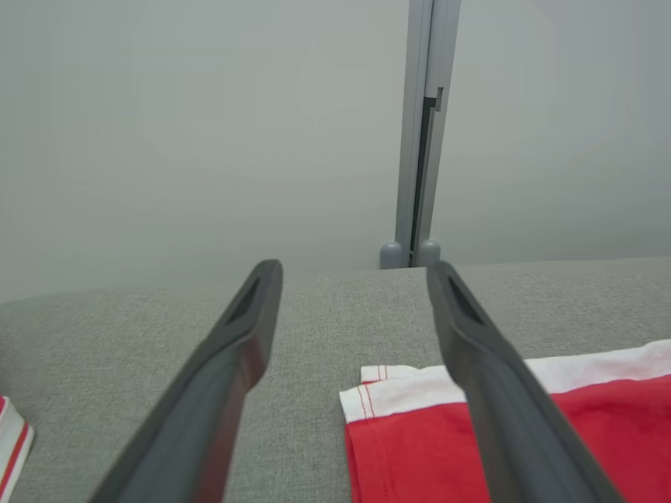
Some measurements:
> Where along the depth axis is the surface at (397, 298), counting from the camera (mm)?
The depth is 348 mm.
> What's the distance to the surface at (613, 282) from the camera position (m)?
About 0.358 m.
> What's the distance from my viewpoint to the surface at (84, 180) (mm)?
Looks like 599 mm.
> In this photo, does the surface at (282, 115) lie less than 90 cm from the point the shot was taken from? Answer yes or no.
Yes
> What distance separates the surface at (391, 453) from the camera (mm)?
Estimated at 205 mm.
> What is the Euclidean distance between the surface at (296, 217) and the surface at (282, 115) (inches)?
Around 6.5 in, point to point.
